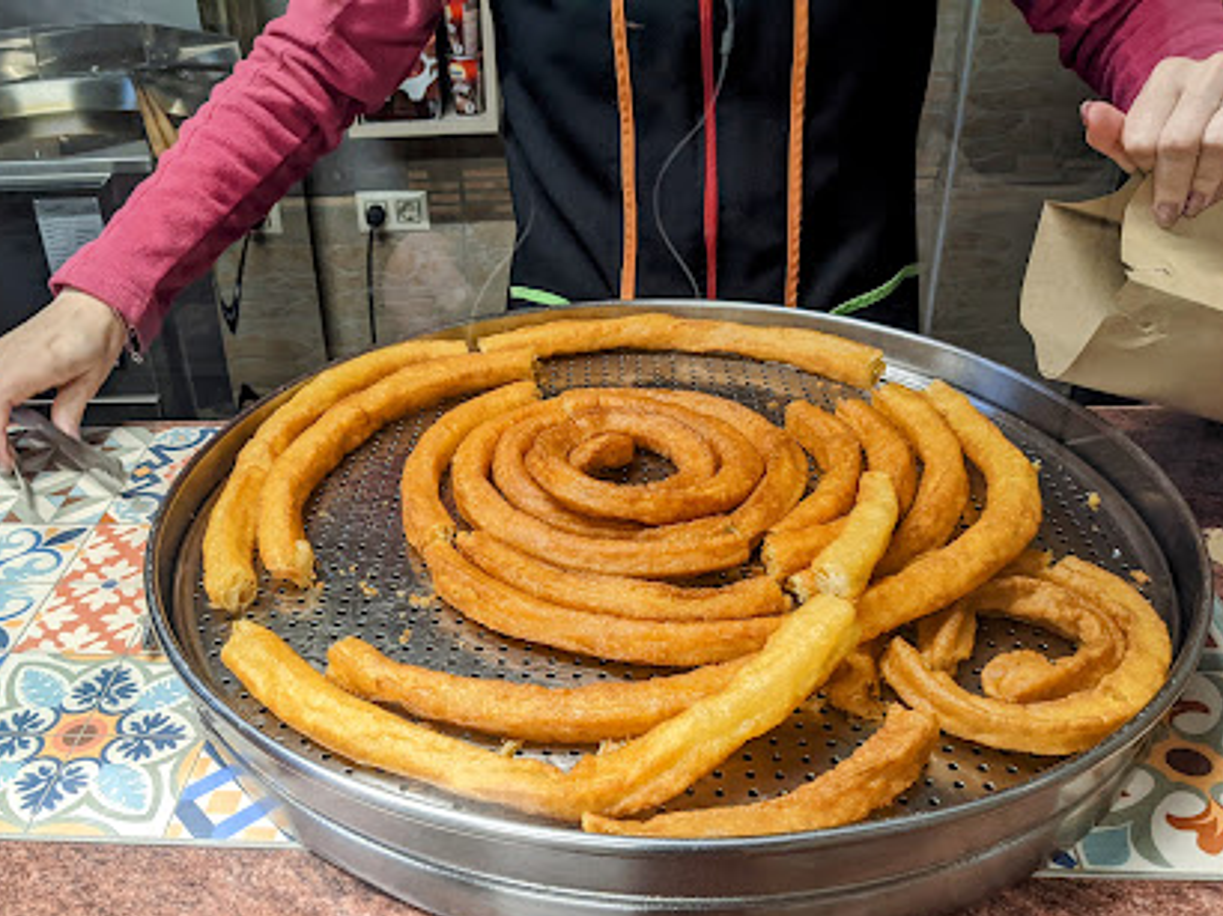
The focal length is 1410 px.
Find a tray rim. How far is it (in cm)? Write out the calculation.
Location: (717, 845)
Edges: (162, 631), (1209, 577)
Size in pixels = sqrt((1209 - 162)^2 + (631 - 577)^2) = 1048 px
Physical size: about 53.9 cm
Depth = focal length * physical size / size in pixels = 1410 * 53.9 / 1048 = 72.5 cm
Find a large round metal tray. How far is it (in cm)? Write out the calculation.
Location: (648, 875)
Edges: (201, 705), (1194, 660)
Size in pixels = sqrt((1194 - 201)^2 + (705 - 660)^2) = 994 px
Physical size: about 53.3 cm
Depth = focal length * physical size / size in pixels = 1410 * 53.3 / 994 = 75.6 cm
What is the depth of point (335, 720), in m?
0.782
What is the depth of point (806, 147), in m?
1.231
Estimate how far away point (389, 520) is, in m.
0.998
